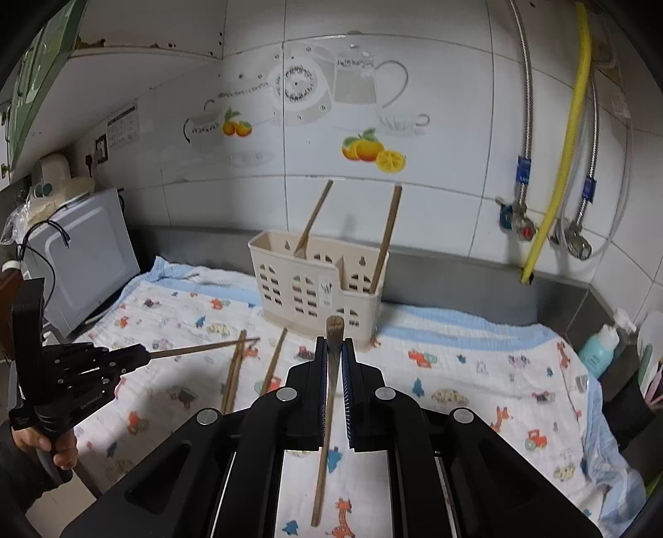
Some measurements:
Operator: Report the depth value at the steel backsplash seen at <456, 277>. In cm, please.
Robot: Roughly 40.2cm from the viewpoint.
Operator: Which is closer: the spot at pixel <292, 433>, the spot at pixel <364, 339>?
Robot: the spot at pixel <292, 433>
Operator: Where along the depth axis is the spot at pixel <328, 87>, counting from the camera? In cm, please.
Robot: It's 31.0cm away.
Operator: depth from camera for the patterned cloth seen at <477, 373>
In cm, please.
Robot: Its depth is about 32.5cm.
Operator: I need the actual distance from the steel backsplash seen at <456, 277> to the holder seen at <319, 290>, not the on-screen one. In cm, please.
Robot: Around 24.0cm, point to point.
